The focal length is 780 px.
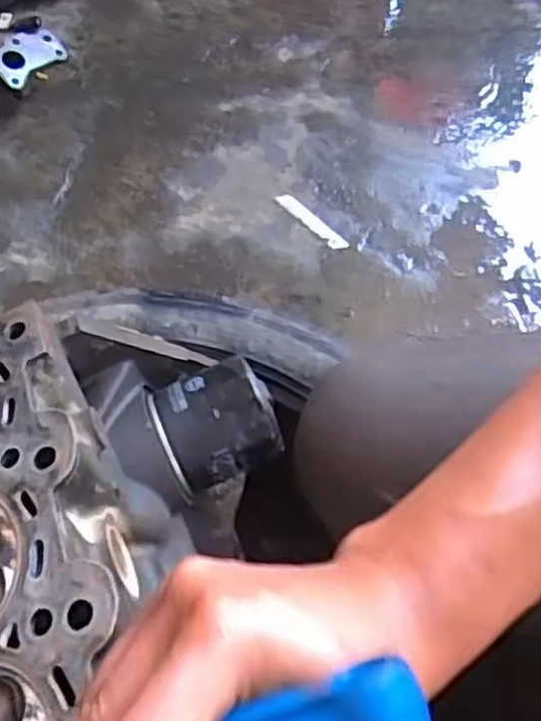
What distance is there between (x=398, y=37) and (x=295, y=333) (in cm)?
60.6

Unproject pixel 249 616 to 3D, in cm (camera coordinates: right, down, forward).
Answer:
(-0.9, 7.8, 27.6)

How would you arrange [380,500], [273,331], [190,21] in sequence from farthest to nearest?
[190,21] → [273,331] → [380,500]

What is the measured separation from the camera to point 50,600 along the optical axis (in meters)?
0.358

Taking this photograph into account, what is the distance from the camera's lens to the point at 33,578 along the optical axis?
1.194 ft

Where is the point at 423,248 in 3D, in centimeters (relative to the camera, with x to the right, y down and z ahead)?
(17.1, -13.0, 90.3)

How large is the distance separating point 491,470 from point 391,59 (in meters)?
0.852

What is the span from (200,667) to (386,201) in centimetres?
74.1

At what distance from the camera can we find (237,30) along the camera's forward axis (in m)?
1.072

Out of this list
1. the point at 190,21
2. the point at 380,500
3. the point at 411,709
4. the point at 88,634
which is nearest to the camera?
the point at 411,709

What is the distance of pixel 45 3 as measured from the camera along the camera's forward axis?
109.5 cm

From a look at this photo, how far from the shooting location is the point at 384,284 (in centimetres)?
87.9

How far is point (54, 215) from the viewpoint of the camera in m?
0.912

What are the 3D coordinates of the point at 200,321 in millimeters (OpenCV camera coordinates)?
(-61, -35, 684)

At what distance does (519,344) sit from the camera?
0.509m

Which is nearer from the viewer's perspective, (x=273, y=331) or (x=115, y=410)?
(x=115, y=410)

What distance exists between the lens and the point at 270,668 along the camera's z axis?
0.271 meters

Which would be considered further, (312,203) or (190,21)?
(190,21)

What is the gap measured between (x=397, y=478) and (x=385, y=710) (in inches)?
9.60

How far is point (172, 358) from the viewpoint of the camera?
52.9cm

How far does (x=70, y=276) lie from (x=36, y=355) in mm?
469

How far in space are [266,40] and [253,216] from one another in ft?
1.055

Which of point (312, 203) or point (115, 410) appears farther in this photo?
point (312, 203)
